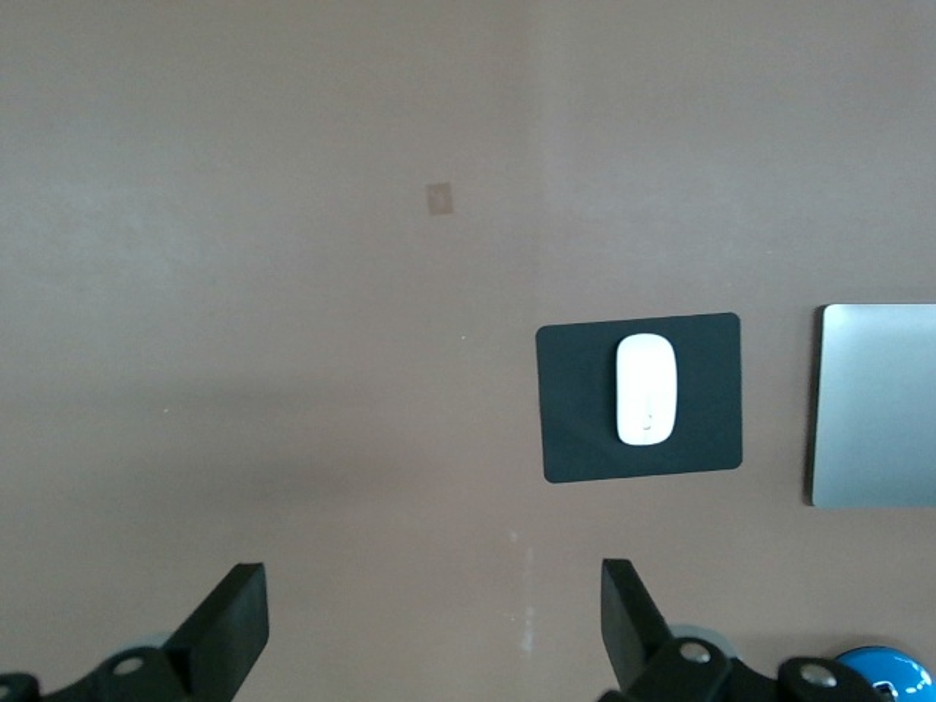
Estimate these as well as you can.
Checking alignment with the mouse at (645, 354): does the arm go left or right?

right

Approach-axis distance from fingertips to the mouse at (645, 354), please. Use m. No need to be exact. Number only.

0.40

